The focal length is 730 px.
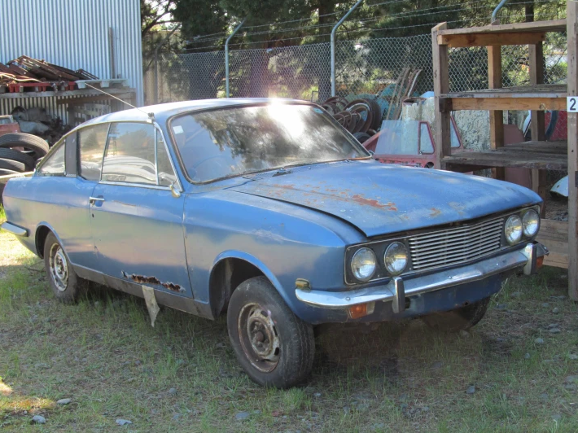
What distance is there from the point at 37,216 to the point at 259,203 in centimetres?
292

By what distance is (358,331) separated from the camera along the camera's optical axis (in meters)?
4.95

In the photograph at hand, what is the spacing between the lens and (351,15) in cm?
1686

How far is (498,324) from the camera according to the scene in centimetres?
538

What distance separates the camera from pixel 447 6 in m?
13.7

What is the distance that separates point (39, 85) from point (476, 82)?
31.8 feet

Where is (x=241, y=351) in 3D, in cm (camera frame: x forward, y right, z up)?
(442, -29, -82)

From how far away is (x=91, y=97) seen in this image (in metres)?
18.6

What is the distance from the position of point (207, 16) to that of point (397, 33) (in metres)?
7.67

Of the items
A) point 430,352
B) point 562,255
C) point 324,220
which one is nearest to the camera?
point 324,220

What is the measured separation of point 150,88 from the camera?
21484 mm

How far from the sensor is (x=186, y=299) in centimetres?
470

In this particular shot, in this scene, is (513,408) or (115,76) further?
(115,76)

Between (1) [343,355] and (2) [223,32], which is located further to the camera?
(2) [223,32]

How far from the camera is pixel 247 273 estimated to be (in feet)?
14.8

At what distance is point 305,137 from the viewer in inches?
208

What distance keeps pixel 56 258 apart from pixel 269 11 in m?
12.0

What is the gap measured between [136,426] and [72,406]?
535mm

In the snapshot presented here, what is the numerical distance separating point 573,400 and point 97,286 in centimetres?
401

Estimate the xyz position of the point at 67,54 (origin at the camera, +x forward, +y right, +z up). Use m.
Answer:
(19.04, -5.81, 4.25)

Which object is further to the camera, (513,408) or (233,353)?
(233,353)

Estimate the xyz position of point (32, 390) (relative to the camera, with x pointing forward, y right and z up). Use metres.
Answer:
(4.56, -1.62, -1.10)

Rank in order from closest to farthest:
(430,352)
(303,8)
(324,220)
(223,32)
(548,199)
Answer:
(324,220), (430,352), (548,199), (303,8), (223,32)
